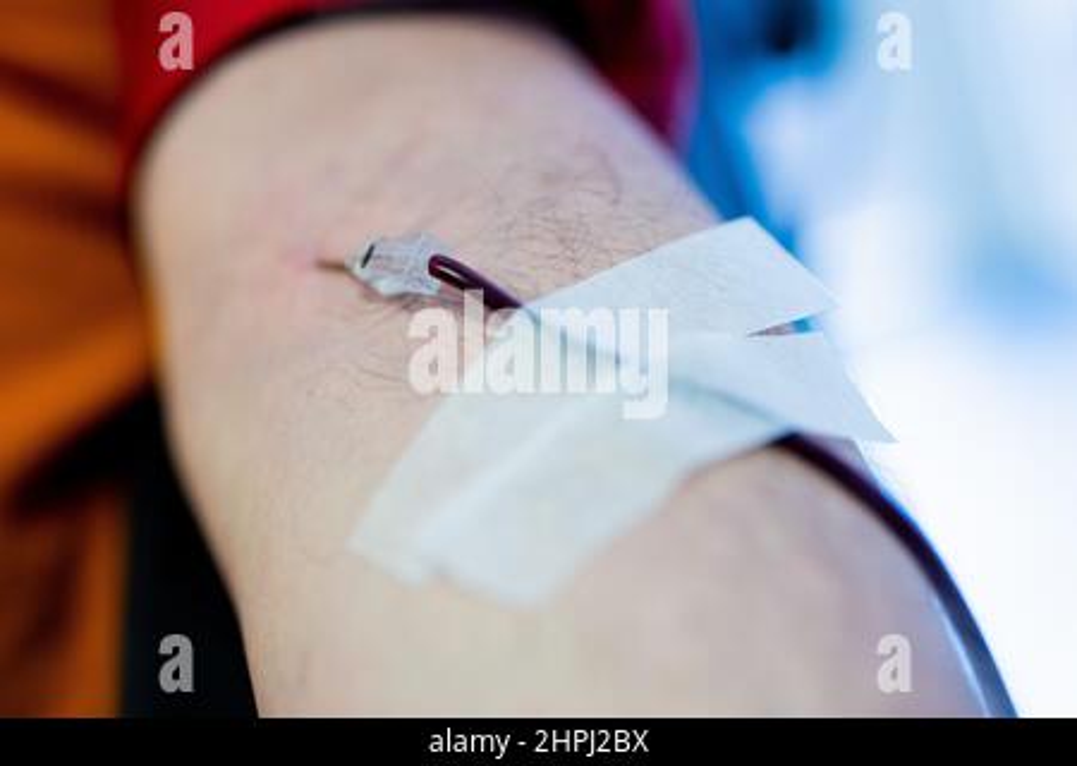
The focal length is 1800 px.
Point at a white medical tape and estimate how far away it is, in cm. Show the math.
Pixel: (599, 458)
Endpoints: (379, 563), (829, 300)
Size in pixels = √((829 - 379)² + (563 - 300)²) = 521 px
Physical size ≈ 8.5 cm
Depth = focal length · physical size / size in pixels = 1800 · 8.5 / 521 = 29.4 cm
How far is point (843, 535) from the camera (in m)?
0.30
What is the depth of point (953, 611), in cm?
30.9
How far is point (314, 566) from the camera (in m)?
0.32
